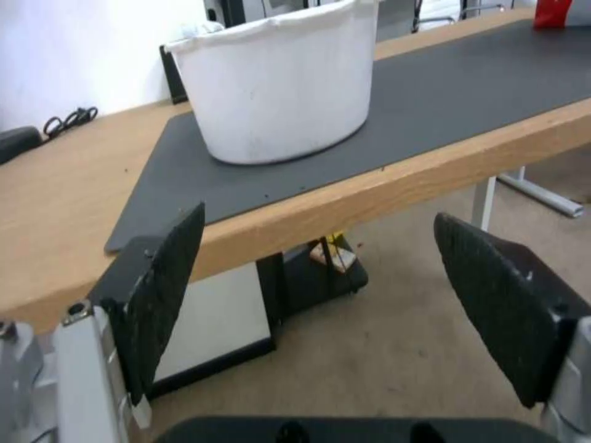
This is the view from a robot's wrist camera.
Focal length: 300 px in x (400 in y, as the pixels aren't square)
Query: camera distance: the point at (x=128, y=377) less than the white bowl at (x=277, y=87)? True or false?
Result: true
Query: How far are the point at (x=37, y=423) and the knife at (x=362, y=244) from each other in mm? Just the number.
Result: no knife visible
